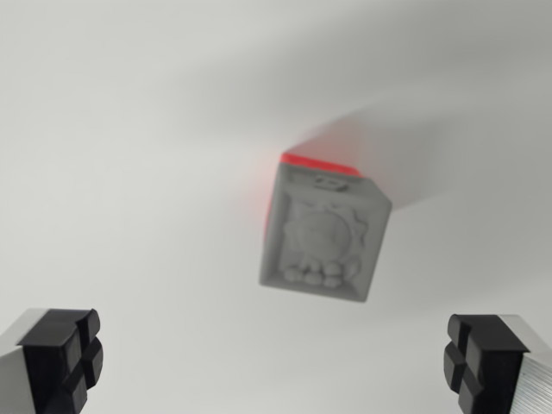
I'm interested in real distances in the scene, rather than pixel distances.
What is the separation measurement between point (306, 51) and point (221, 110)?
0.069 m

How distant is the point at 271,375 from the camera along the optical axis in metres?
0.356

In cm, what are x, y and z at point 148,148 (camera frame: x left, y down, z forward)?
(9.3, -4.2, 30.4)

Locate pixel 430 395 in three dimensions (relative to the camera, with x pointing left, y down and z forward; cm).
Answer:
(-12.2, 15.4, 36.3)

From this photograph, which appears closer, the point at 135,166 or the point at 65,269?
the point at 135,166

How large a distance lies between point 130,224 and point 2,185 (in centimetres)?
9.2

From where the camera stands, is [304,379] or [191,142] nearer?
[191,142]

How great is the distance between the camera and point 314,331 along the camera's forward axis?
34.5 centimetres

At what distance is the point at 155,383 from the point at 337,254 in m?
0.228

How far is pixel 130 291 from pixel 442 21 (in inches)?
11.38

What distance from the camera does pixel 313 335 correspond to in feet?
1.135

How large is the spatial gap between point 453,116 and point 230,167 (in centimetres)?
15.6

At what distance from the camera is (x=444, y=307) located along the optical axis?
339 mm

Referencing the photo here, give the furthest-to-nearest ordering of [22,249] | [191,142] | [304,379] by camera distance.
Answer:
[304,379] > [22,249] > [191,142]

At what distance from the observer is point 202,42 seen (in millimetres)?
284

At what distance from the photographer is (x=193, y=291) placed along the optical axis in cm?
33.5

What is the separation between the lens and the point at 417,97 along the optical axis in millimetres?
295

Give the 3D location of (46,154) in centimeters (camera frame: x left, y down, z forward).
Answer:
(16.4, -3.7, 30.5)

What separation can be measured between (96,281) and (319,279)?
197mm

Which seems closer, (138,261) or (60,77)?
(60,77)

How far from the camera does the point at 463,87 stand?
0.293 metres

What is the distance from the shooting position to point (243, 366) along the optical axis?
35.4 centimetres

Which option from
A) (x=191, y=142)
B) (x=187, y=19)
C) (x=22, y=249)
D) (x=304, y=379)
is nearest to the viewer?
(x=187, y=19)
